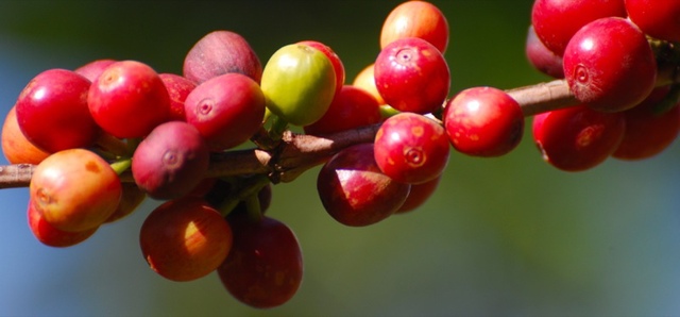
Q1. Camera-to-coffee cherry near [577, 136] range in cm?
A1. 24 centimetres

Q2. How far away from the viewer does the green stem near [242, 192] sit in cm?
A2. 23 centimetres

